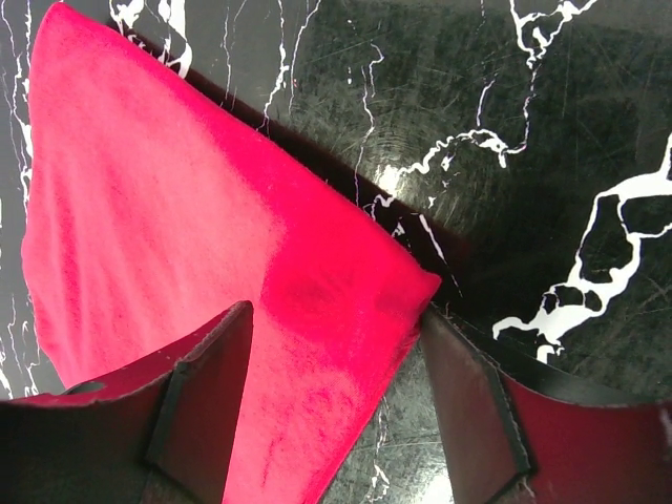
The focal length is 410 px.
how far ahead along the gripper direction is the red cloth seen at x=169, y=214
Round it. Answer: 5 cm
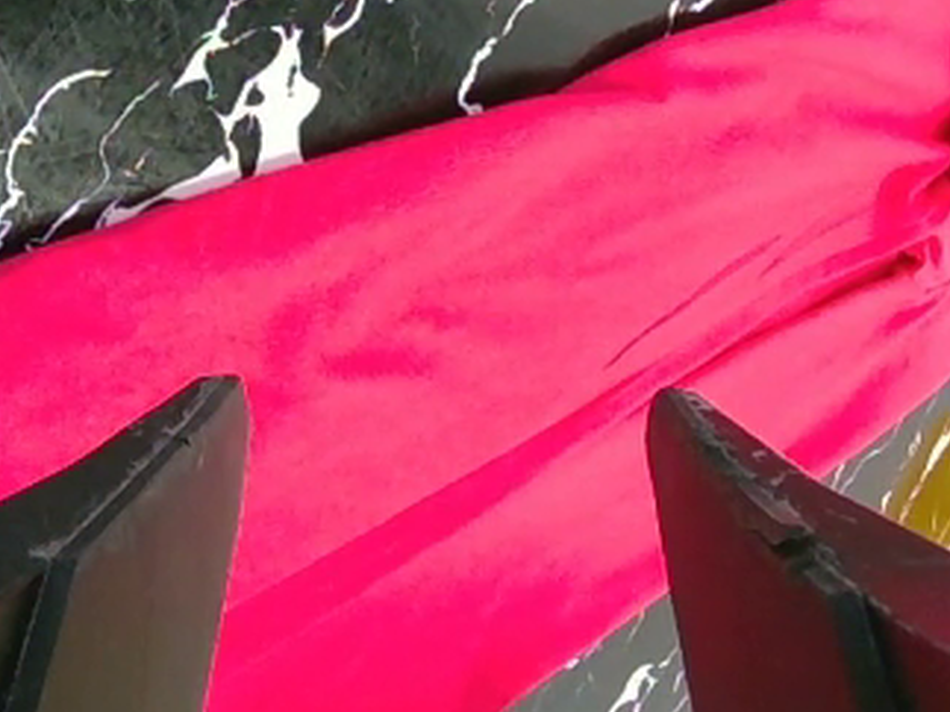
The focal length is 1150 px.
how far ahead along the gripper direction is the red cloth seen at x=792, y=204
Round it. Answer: 18 cm
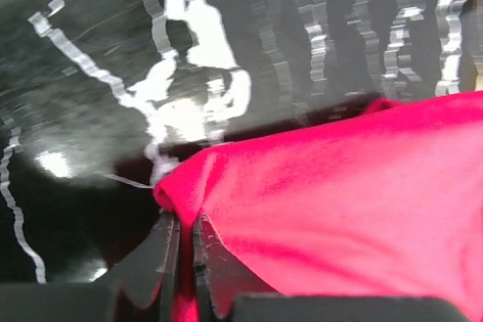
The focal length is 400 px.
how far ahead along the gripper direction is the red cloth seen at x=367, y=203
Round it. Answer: 4 cm
